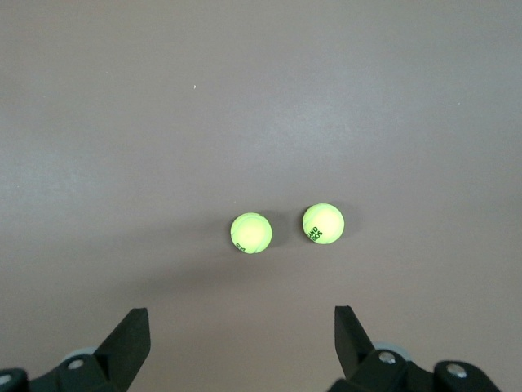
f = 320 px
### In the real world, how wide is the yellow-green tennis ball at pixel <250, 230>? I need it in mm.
66 mm.

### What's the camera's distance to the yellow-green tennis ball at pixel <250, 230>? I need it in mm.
500 mm.

